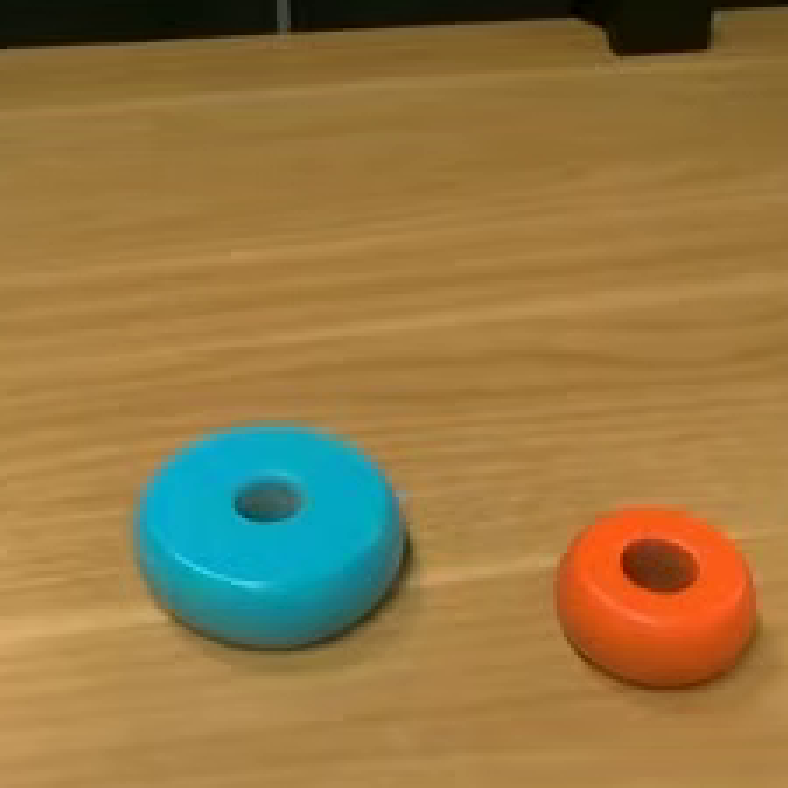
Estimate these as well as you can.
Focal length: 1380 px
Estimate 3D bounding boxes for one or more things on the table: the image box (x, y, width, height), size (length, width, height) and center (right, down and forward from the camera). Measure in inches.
orange ring: [557, 508, 199, 178], [1.6, 1.3, 0.8], [2.2, 1.9, 11.9] in
blue ring: [137, 427, 269, 221], [2.2, 2.2, 0.8], [-1.1, 1.4, 12.4] in

